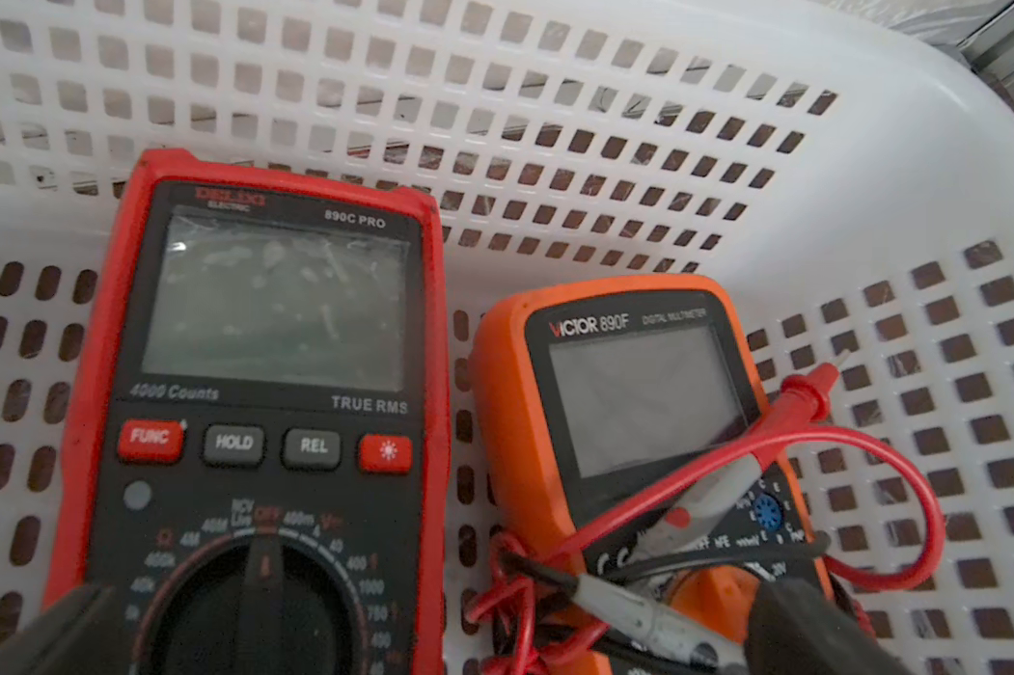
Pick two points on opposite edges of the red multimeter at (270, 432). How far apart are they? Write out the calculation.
Physical span ≈ 7.7 cm
Edge pixels: (67, 427), (449, 438)
Span in the image = √((449 − 67)² + (438 − 427)²) = 382 px
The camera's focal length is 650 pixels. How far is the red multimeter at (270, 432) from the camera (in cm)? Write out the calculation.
Depth = focal length × physical span / span in the image = 650 × 7.7 / 382 = 13.1 cm
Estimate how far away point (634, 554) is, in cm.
15.0
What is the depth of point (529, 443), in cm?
16.0
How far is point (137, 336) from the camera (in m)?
0.137
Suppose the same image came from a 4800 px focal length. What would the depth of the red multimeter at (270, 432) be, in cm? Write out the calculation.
Depth = focal length × physical span / span in the image = 4800 × 7.7 / 382 = 96.8 cm
